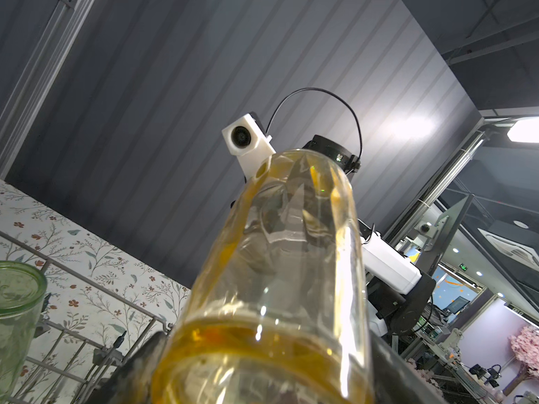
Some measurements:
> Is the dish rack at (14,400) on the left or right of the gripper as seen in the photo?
Left
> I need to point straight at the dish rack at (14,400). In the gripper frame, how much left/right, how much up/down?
0.299 metres to the left; 0.233 metres down
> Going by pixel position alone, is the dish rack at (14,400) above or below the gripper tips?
Below
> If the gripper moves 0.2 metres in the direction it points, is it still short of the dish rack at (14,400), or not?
No
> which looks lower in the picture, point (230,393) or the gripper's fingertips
Point (230,393)
